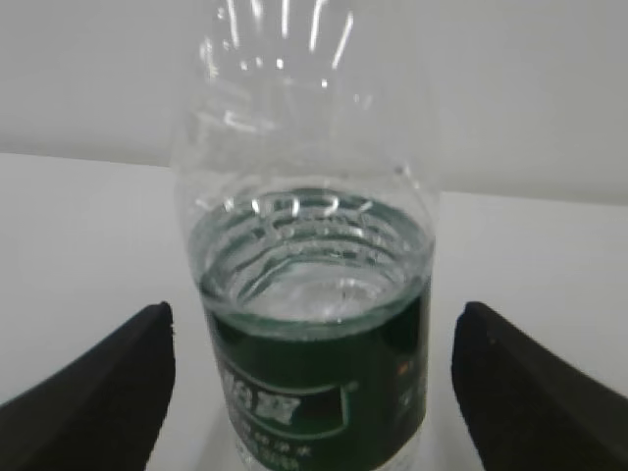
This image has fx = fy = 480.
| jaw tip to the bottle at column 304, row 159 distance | 0.225 m. |
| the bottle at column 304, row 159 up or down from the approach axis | Down. |
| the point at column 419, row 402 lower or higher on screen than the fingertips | Lower. |
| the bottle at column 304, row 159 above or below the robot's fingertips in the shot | Above. |
